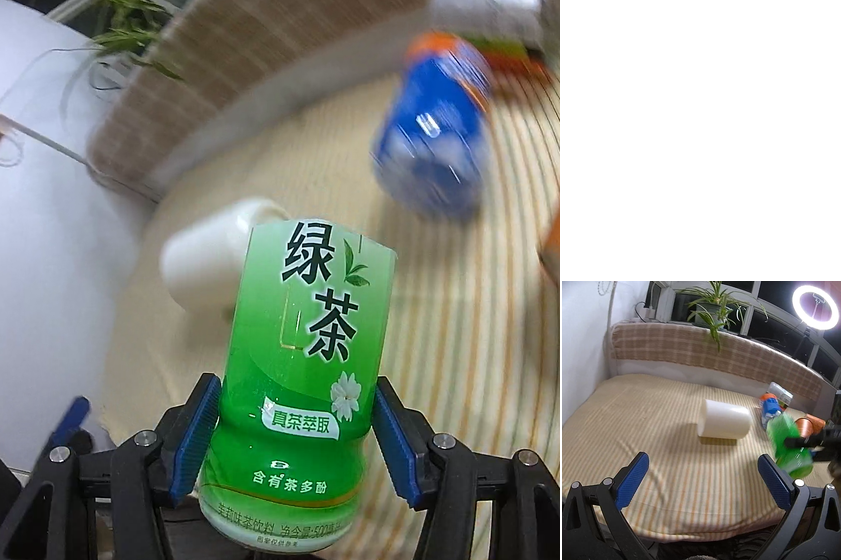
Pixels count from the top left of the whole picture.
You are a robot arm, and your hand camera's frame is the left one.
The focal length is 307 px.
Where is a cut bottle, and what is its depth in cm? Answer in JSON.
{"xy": [309, 376], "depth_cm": 8.6}
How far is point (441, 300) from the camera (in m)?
0.15
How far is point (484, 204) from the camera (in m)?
0.15
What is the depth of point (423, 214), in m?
0.16
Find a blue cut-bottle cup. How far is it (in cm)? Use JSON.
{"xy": [436, 142], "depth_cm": 11.7}
